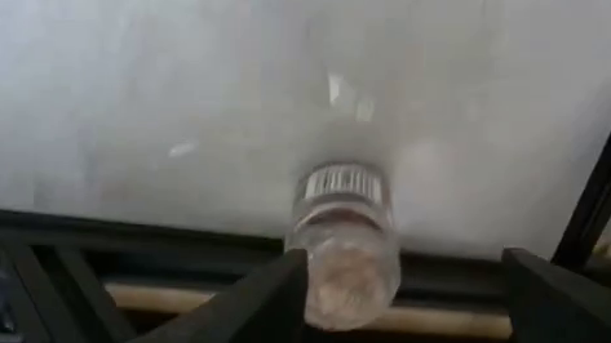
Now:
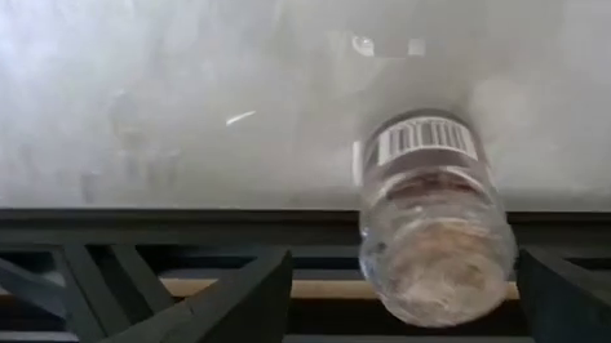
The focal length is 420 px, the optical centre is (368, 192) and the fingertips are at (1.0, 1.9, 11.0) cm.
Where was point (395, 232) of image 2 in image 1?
[311, 250]
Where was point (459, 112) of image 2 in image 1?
[378, 167]
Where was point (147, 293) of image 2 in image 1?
[91, 296]
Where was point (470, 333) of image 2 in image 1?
out of view
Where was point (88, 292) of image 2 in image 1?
[32, 290]
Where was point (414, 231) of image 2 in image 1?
[325, 250]
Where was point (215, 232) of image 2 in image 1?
[155, 245]
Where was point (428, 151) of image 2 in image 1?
[344, 191]
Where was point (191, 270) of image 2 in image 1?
[132, 277]
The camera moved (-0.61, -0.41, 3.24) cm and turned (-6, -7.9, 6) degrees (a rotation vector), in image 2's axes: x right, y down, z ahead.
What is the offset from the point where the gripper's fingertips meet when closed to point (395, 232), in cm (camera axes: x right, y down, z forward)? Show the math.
Same point in image 1: (311, 250)
Lens distortion: small
Without the rotation = (311, 250) rotated by (6, 7.9, -6) degrees = (373, 208)
Disparity in y = 208 − 232 = -24 px
Pixels from centre = 208 − 192 = 16 px
Depth = (focal length × move down − pixels from centre × move ahead) / disparity = (420 × (-0.41) − 16 × 3.24) / (-24) = (-172.2 − 51.84) / (-24) = -224.04 / (-24) = 9.3 cm
Right of the camera = (x − centre x) × depth / focal length = (395 − 368) × 9.3 / 420 = 0.6 cm
Down from the camera = (y − centre y) × depth / focal length = (232 − 192) × 9.3 / 420 = 0.9 cm
From the fingertips = (right, down, depth) − fingertips = (0.6, 0.9, 9.3) − (1.0, 1.9, 11.0) = (-0.4, -1.0, -1.7) cm
Is that point where the fingertips would close? maybe
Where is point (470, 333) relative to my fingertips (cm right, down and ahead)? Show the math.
Same point in image 1: out of view, so can't triangulate
Depth by eye ≈ 19.6 cm
Right of the camera = (x − centre x) × depth / focal length = (470 − 368) × 19.6 / 420 = 4.8 cm
Down from the camera = (y − centre y) × depth / focal length = (333 − 192) × 19.6 / 420 = 6.6 cm
From the fingertips = (right, down, depth) − fingertips = (4.8, 6.6, 19.6) − (1.0, 1.9, 11.0) = (3.8, 4.7, 8.6) cm
Is that point where the fingertips would close? no
